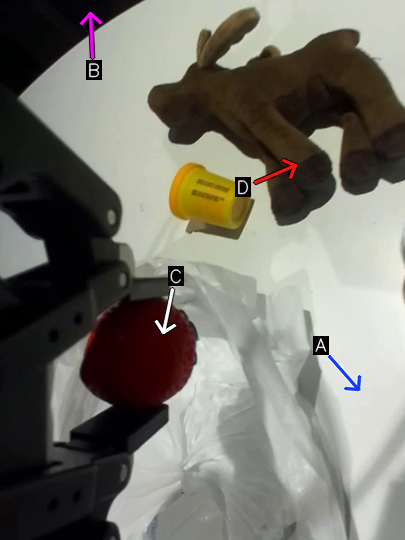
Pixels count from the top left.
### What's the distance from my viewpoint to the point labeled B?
About 1.998 meters.

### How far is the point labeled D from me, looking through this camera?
About 0.305 meters.

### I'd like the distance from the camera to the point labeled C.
About 0.155 meters.

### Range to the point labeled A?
About 0.281 meters.

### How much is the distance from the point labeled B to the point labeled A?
About 2.255 meters.

